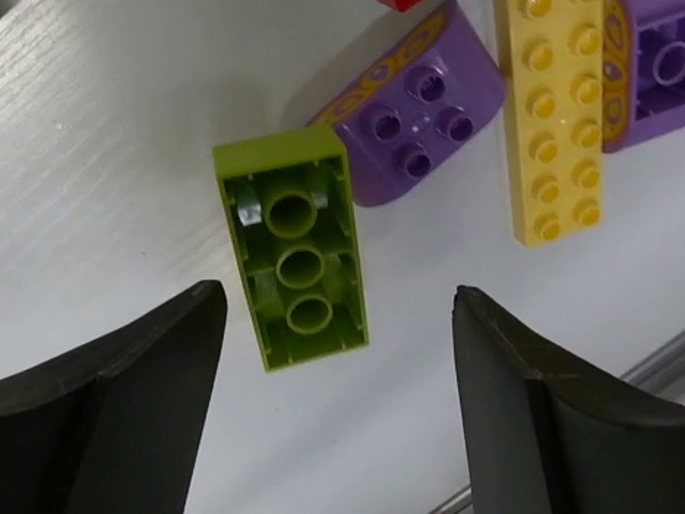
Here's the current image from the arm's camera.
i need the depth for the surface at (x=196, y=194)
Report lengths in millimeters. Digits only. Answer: 178
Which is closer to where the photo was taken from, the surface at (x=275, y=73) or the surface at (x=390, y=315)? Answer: surface at (x=275, y=73)
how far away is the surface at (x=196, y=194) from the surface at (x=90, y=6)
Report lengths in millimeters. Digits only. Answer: 59
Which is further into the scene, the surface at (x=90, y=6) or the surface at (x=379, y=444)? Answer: surface at (x=379, y=444)
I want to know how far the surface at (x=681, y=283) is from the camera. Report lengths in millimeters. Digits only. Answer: 260
